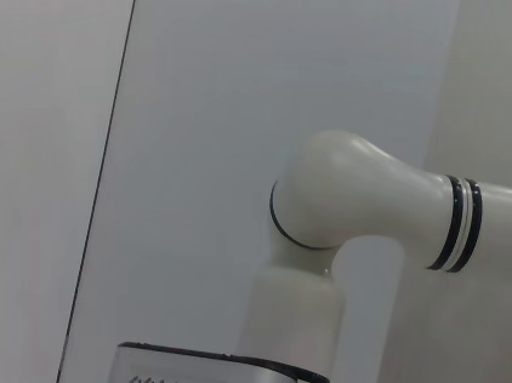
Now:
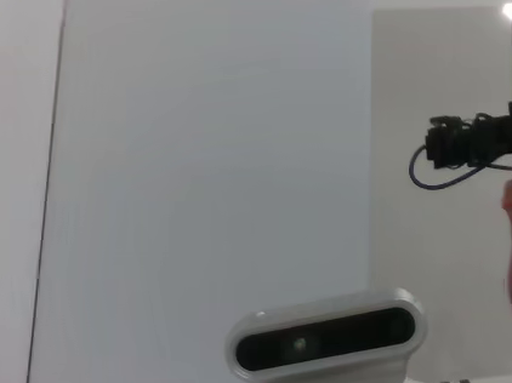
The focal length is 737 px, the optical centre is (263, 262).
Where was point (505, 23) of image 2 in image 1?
out of view
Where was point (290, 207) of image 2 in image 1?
[362, 74]
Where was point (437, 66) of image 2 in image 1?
out of view
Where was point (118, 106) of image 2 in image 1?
out of view
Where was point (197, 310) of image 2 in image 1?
[256, 162]
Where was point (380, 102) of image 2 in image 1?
out of view
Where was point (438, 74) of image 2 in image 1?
out of view
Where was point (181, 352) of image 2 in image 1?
[236, 198]
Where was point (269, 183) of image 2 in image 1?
[346, 46]
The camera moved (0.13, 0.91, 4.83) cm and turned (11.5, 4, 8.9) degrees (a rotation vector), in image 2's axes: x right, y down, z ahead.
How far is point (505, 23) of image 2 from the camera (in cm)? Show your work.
In image 1: out of view, so can't triangulate
Estimated depth ≈ 193.0 cm
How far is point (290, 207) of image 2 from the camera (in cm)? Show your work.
In image 1: (362, 74)
Lens distortion: small
Without the rotation = (362, 74) rotated by (-11.5, -4, -8.9) degrees = (290, 217)
Disparity in y = 217 - 207 = 10 px
Pixels from centre = 217 - 262 = -45 px
Depth = (focal length · move down - pixels from centre · move ahead) / disparity = (737 · 0.91 - (-45) · 4.83) / 10 = (670.67 - (-217.35)) / 10 = 888.02 / 10 = 88.8 cm
